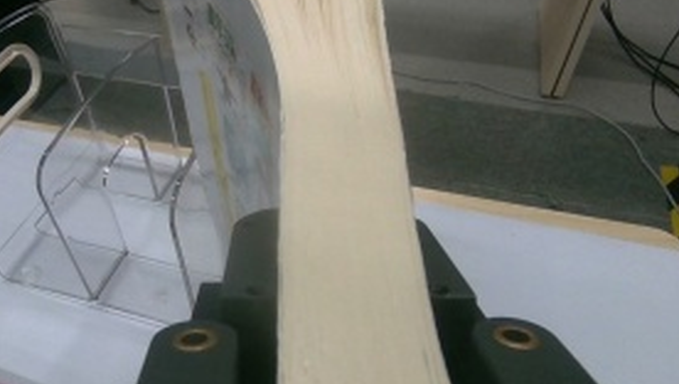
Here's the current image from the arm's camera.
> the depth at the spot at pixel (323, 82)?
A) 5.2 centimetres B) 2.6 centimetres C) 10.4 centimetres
C) 10.4 centimetres
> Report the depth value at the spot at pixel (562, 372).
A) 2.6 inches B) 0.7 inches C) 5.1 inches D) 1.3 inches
A) 2.6 inches
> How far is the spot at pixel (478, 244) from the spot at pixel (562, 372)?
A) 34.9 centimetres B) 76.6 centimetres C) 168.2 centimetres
A) 34.9 centimetres
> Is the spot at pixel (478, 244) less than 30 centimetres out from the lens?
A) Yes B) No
B) No
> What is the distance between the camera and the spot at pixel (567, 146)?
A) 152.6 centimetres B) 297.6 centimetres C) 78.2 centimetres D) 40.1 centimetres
A) 152.6 centimetres
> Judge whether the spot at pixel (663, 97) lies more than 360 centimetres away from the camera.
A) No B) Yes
A) No
